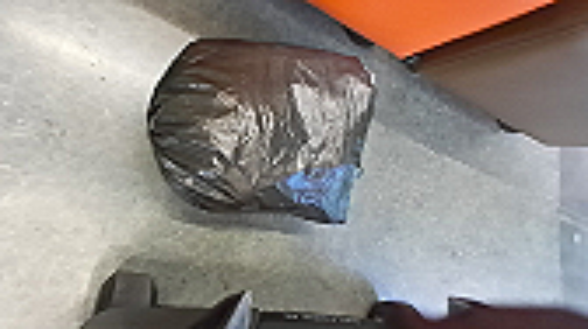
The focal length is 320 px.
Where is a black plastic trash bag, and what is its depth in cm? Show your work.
Position in the image: (246, 113)
Opposite edges: (148, 117), (363, 139)
Span in the image = √((363 - 148)² + (139 - 117)²) = 216 px
Physical span ≈ 31.8 cm
Depth = focal length × physical span / span in the image = 320 × 31.8 / 216 = 47.1 cm
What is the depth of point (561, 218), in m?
1.285
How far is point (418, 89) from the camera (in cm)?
88.5
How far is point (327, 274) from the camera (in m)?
0.728
